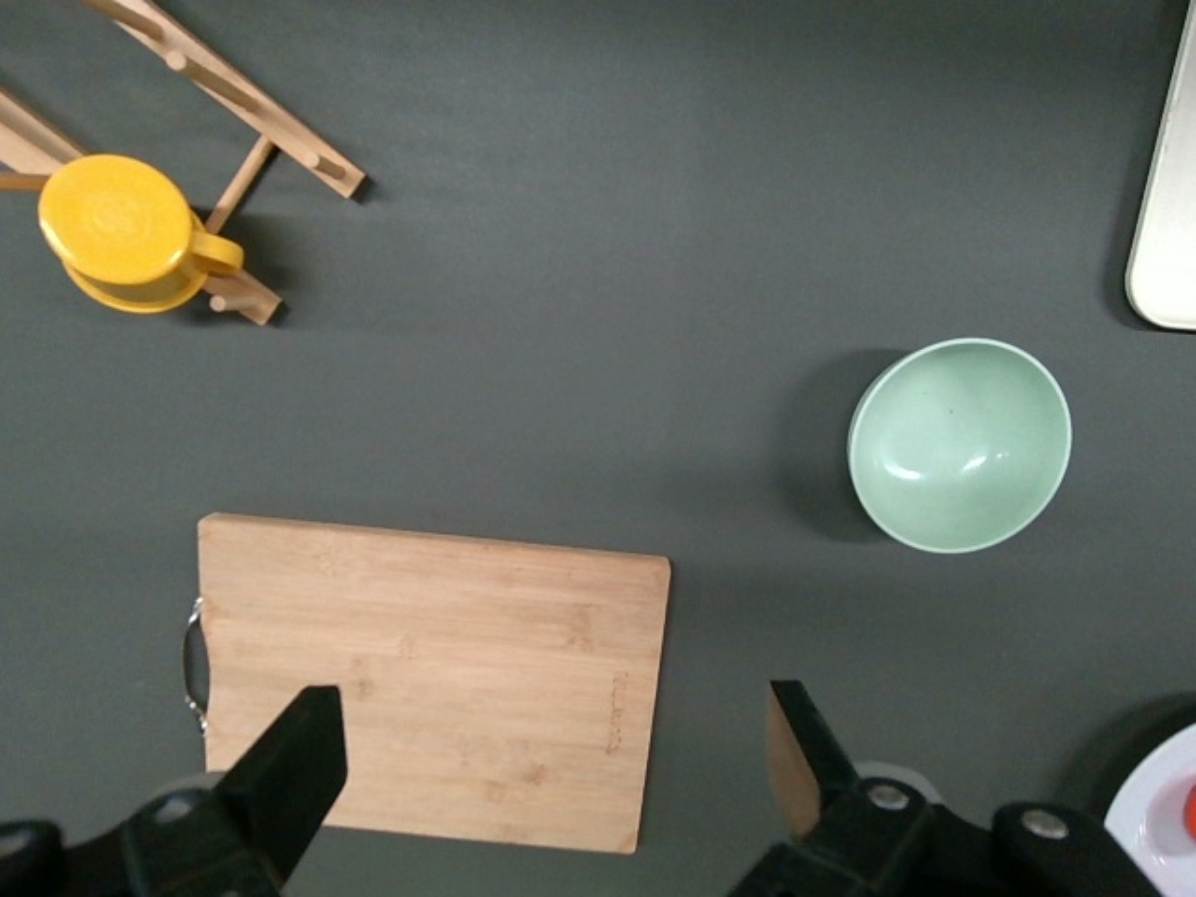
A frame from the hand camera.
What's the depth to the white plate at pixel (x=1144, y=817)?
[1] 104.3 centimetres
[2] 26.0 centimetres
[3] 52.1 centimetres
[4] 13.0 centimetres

[3] 52.1 centimetres

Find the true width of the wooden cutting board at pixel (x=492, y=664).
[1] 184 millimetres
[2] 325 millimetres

[2] 325 millimetres

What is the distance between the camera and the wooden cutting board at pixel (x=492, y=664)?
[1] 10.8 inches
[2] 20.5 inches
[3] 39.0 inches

[2] 20.5 inches

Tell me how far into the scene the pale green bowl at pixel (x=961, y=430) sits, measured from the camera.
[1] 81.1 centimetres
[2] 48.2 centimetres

[2] 48.2 centimetres

